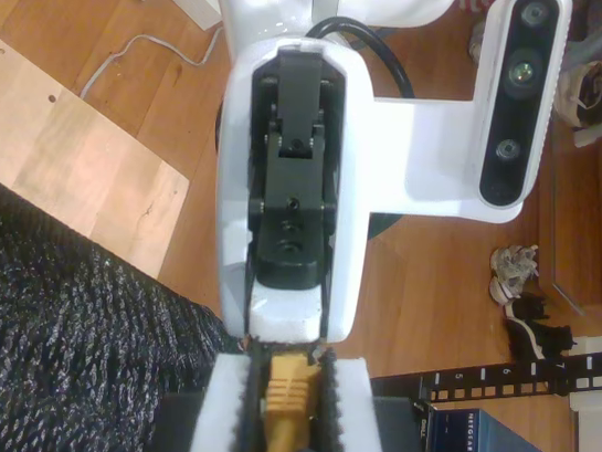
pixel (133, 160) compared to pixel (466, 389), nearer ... pixel (466, 389)
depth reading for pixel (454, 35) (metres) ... 3.18
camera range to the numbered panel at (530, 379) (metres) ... 0.55
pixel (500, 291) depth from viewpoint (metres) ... 2.95
